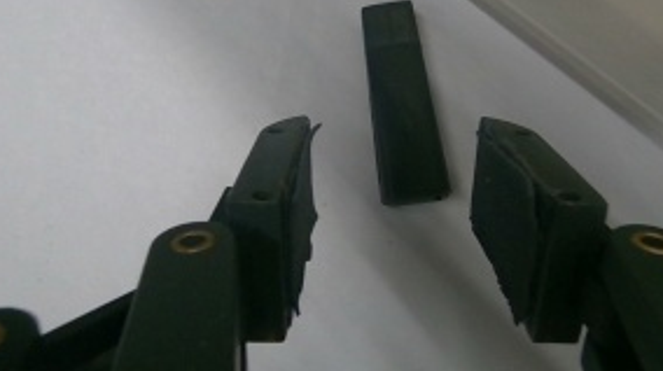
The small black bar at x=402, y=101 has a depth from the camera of 0.14 m.
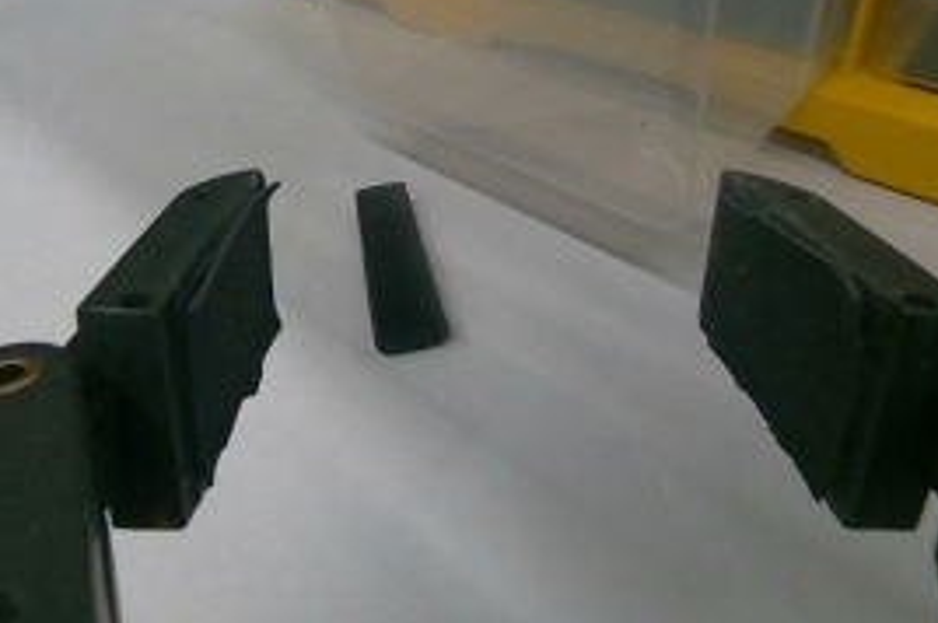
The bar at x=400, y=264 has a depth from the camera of 0.20 m.
